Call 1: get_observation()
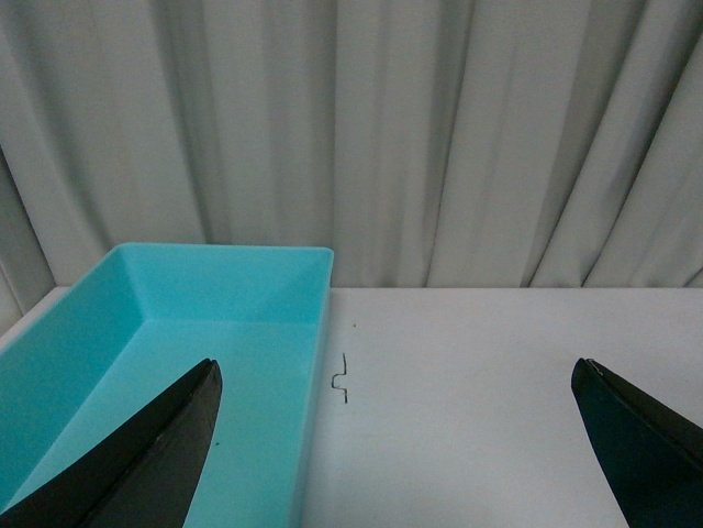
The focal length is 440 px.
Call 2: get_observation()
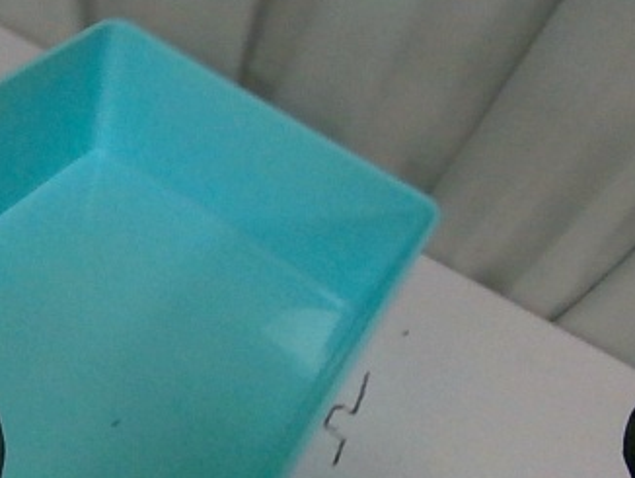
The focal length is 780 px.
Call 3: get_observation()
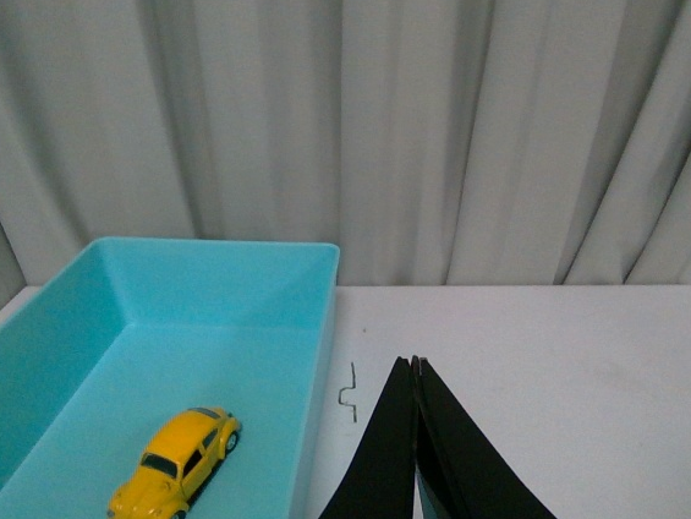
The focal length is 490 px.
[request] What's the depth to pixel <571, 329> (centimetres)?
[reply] 51.2 centimeters
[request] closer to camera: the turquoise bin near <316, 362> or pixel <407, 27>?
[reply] the turquoise bin near <316, 362>
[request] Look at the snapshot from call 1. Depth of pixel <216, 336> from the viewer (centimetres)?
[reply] 50.5 centimeters
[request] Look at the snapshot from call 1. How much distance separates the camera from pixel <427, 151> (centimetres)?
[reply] 48.7 centimeters
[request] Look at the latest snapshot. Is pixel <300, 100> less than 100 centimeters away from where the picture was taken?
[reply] yes
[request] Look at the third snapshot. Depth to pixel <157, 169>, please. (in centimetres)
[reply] 48.3 centimeters
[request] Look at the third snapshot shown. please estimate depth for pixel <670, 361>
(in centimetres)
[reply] 47.2 centimeters
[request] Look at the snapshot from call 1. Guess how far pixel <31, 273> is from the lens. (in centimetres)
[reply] 54.8 centimeters
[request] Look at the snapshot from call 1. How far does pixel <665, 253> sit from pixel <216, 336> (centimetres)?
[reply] 57.8 centimeters
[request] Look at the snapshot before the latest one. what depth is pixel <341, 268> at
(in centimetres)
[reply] 50.6 centimeters
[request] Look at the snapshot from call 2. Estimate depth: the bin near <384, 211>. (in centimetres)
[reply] 46.8 centimeters
